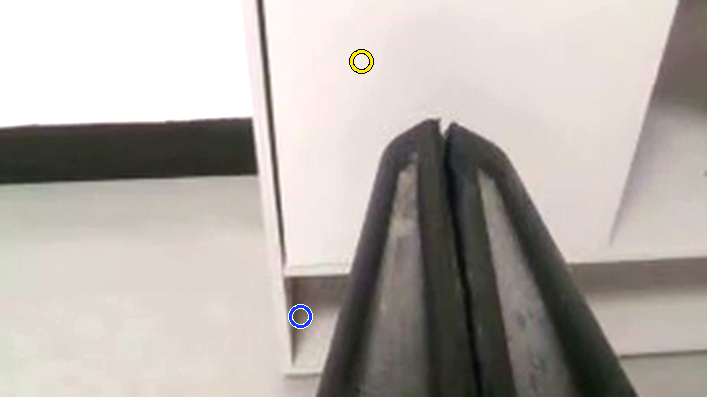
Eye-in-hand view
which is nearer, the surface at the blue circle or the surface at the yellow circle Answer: The surface at the yellow circle.
